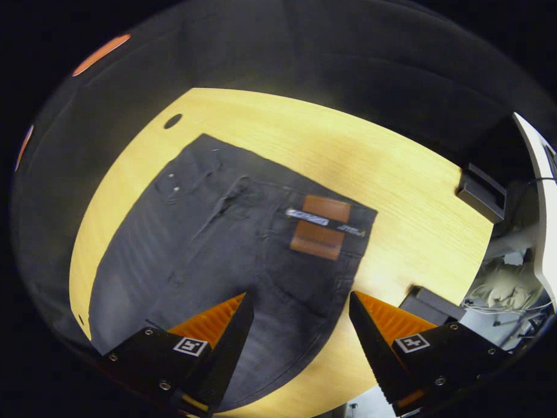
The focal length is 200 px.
> Give the 3D distance separating point (369, 242) and point (338, 169).
About 10.5 cm.
> Judging from the image, how far is point (312, 104) from point (363, 289)?
Roughly 32.6 cm.
> So is point (235, 207) further from the camera than 30 cm, would you say? Return a boolean.
false
> How distant is point (235, 207) from point (419, 130)?
roughly 84.2 cm
> What's the camera depth reading for point (338, 169)?
Around 22.4 cm.
> More than 130 cm between the camera and point (419, 130)? Return a boolean.
false
> Could you estimate how much farther point (312, 104) is from the camera than point (369, 242)?
Something like 10.8 cm.
